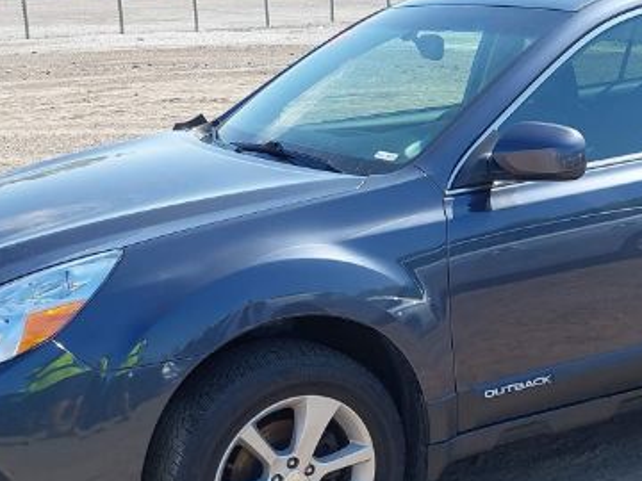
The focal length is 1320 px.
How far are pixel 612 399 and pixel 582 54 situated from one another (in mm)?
1235

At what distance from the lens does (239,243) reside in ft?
13.3

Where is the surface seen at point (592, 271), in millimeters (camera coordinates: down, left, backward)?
(105, -934, -4486)

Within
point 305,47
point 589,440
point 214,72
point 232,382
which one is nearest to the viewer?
point 232,382

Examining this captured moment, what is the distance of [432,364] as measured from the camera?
4240 millimetres

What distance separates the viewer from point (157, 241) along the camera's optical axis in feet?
13.2

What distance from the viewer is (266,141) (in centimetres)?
504

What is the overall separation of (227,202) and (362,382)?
2.35 ft

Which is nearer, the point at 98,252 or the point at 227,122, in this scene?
the point at 98,252

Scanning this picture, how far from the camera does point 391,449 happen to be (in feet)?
13.8

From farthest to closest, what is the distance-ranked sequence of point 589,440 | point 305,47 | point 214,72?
point 305,47, point 214,72, point 589,440

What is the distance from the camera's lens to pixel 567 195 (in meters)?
4.45

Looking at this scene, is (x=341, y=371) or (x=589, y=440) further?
(x=589, y=440)

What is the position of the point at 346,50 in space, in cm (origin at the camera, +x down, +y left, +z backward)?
(-77, -11, -551)

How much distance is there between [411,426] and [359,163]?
0.92m

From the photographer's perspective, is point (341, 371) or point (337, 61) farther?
point (337, 61)

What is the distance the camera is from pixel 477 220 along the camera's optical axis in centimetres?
431

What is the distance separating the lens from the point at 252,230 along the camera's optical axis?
161 inches

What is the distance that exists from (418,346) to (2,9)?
4404 cm

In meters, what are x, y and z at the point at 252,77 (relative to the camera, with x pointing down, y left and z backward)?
(-2.43, 1.01, -20.31)

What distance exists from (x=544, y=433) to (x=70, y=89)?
49.6 ft

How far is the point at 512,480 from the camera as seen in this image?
503 centimetres

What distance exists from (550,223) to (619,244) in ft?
0.99
